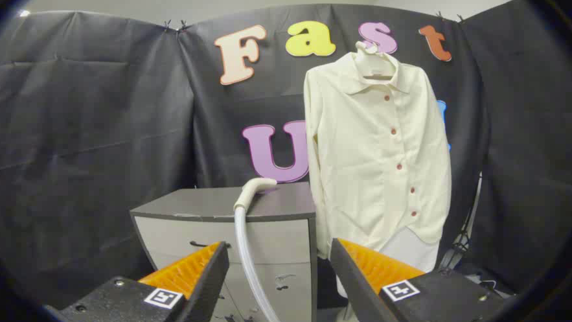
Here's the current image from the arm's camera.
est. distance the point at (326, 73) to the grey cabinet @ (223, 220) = 49.8 centimeters
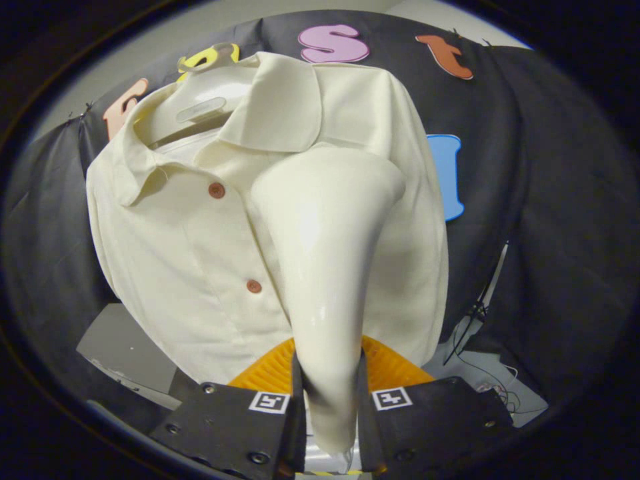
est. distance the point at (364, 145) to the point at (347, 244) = 11.6 centimeters
